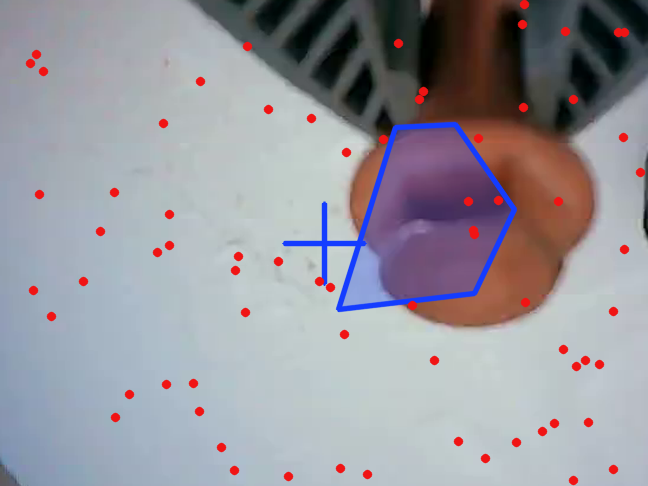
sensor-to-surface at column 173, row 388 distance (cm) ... 23.5
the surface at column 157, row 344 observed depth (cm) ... 23.7
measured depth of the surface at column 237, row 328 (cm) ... 24.6
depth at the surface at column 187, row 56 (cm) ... 27.7
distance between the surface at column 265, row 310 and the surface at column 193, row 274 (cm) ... 3.7
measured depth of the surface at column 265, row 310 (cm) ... 25.2
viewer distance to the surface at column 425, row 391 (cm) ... 26.0
